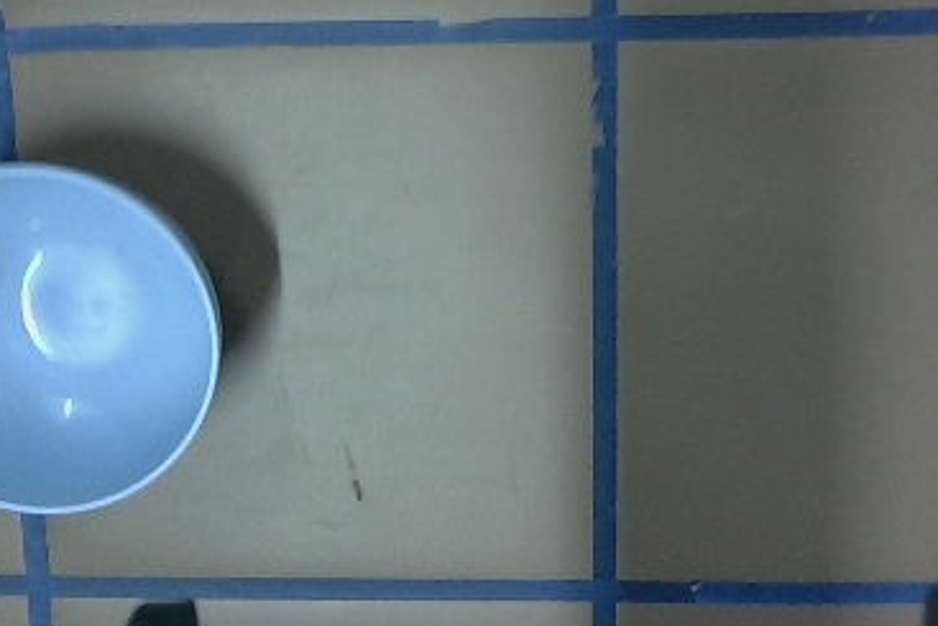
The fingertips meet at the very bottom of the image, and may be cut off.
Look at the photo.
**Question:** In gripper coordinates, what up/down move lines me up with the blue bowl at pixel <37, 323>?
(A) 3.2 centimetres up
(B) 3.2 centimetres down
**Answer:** B

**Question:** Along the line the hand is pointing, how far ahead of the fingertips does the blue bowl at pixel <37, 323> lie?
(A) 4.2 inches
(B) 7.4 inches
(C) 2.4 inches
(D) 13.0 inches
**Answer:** D

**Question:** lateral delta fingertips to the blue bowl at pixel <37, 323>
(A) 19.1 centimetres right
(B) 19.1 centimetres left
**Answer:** B

